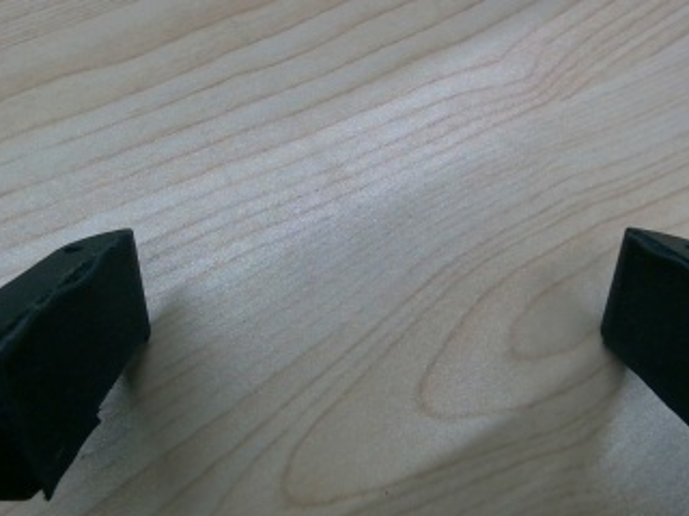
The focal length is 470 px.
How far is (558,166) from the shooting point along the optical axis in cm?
11.6

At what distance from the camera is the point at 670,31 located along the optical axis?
0.14 meters

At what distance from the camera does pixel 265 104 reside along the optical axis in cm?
12.1

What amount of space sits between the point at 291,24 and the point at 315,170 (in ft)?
0.16

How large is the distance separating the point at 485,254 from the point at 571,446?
0.04 m

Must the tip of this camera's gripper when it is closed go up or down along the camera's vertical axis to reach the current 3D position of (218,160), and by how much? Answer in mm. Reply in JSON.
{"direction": "up", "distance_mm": 26}

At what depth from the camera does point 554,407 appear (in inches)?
3.73

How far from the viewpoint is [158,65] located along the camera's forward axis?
4.93 inches

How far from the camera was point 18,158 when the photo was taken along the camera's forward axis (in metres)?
0.11

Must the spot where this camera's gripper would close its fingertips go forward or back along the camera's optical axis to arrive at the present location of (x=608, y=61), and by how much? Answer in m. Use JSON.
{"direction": "forward", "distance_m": 0.018}

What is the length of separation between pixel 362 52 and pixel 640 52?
79 millimetres

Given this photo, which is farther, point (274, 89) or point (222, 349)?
point (274, 89)

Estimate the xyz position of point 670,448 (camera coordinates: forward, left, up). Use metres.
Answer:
(0.092, -0.065, -0.038)

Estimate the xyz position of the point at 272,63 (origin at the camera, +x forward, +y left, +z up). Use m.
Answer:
(0.126, 0.020, 0.053)

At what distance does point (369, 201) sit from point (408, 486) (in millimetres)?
62

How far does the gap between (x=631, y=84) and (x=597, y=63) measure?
0.01 meters

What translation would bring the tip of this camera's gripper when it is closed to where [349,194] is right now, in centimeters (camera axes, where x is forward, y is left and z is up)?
(0.0, 0.8, 1.7)

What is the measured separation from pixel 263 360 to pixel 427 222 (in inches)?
1.90

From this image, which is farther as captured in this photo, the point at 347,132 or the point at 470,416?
the point at 347,132

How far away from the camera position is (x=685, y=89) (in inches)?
4.99

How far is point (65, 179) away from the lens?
11.2 centimetres

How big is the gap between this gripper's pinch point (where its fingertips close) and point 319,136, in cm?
3.7

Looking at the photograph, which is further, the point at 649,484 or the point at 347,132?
the point at 347,132

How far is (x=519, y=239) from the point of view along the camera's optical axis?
109mm

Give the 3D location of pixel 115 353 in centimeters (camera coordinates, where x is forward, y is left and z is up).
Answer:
(7.6, 3.7, -1.6)
